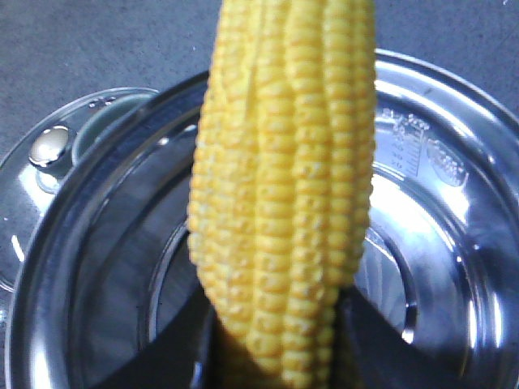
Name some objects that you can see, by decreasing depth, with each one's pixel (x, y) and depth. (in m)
metal pot lid: [32, 173]; 0.413 m
metal pot lid: [105, 270]; 0.221 m

